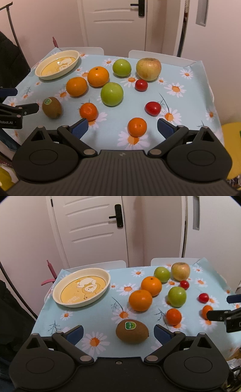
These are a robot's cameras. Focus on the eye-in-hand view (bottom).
Prompt: Measure the point at (80, 216) to the point at (126, 278), straight line. Answer in m. Return JSON.
Response: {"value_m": 1.070}

Prompt: Let me check the distance from the tabletop located at (96, 316) to the point at (179, 229). Answer in m. Return JSON.
Response: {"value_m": 0.537}

Prompt: depth of the tabletop located at (96, 316)
Answer in m. Return JSON.
Response: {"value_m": 0.285}

